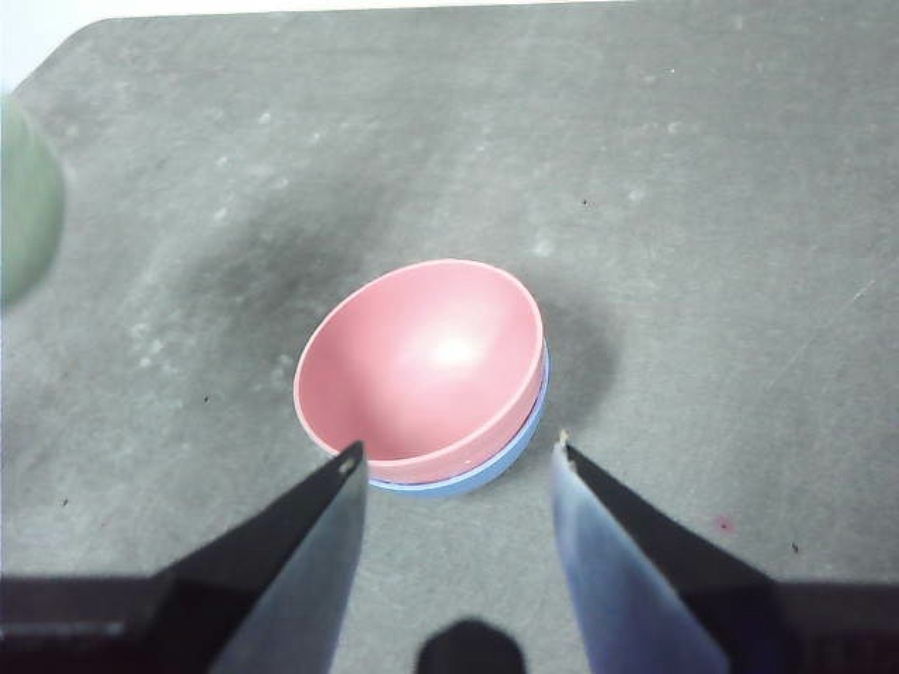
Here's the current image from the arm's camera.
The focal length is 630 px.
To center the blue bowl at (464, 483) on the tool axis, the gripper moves 0.1 in to the right and 4.8 in down.
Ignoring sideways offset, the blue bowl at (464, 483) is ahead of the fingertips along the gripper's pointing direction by 6.6 in.
